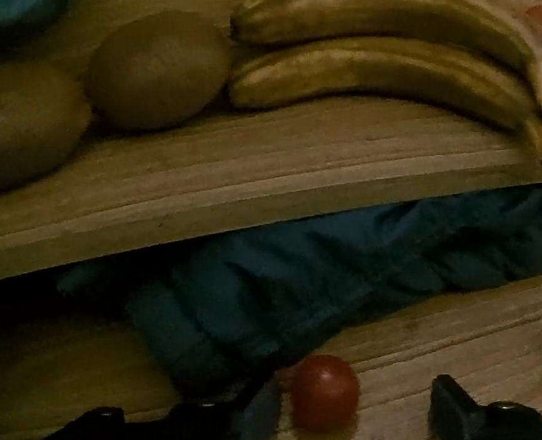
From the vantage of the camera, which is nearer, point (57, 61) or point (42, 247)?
point (42, 247)

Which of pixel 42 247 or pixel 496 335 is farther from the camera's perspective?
pixel 496 335

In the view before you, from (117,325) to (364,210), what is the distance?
12.0 centimetres

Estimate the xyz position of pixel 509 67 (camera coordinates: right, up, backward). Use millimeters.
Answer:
(107, 74, -188)

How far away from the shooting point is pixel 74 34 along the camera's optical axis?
19.1 cm

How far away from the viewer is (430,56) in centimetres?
20.2

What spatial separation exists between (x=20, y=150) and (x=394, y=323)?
0.557 ft

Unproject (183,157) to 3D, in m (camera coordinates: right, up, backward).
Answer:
(-0.035, 0.025, -0.181)

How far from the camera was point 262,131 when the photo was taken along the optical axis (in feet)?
0.639

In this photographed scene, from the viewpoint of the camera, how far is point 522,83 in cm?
18.0

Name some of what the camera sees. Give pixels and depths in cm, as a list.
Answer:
- shelf [289,168]: 16.9 cm
- dark blue cloth [351,268]: 16.6 cm
- small red tomato [324,393]: 14.2 cm
- wooden bench [537,361]: 16.5 cm

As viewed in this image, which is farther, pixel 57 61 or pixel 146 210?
pixel 57 61

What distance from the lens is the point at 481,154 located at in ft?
0.577

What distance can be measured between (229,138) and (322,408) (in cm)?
11.2

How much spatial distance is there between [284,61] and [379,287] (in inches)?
4.25

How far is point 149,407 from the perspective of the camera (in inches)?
6.41

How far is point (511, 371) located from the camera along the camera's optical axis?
0.163 meters

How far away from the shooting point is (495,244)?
0.633ft
